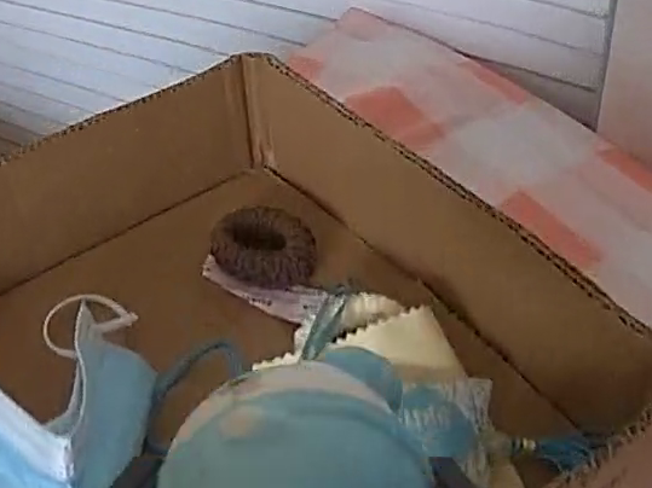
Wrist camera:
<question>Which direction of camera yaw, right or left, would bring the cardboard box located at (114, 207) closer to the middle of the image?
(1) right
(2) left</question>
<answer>2</answer>
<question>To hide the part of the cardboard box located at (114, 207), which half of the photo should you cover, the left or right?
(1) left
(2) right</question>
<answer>1</answer>
